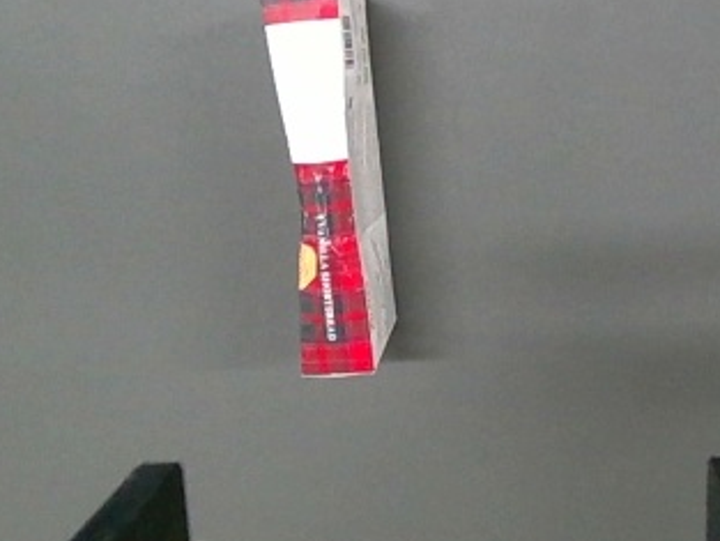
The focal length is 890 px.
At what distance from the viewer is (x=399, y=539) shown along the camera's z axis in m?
0.606

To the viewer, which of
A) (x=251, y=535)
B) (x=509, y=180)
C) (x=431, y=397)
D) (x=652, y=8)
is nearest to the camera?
(x=652, y=8)

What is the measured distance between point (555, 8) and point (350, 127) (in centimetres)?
14.4

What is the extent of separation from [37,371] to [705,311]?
0.420 metres

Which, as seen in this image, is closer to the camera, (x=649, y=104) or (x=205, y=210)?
(x=649, y=104)

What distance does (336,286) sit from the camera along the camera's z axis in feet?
1.641

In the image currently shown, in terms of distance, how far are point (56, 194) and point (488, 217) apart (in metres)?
0.262

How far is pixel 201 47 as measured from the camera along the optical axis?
0.533 meters

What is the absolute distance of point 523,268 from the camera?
1.771 feet

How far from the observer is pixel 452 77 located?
1.684 feet

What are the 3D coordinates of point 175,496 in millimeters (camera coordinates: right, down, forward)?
(-27, 34, 147)

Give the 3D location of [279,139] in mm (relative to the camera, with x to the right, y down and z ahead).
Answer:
(-47, -80, 547)

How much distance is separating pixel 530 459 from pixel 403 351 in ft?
0.351

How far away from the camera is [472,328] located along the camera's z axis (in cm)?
55.6

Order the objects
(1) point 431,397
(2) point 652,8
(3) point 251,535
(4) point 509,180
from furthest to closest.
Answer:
(3) point 251,535
(1) point 431,397
(4) point 509,180
(2) point 652,8

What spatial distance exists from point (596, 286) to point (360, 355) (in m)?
0.150

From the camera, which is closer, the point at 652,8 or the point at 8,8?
the point at 652,8

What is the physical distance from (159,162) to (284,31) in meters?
0.145

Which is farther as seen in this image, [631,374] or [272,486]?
[272,486]

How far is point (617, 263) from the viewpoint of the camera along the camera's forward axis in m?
0.530

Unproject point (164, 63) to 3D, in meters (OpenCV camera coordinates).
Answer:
(-0.113, -0.123, 0.539)

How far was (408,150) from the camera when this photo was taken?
53.1 centimetres

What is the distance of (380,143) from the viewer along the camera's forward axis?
53.2 centimetres
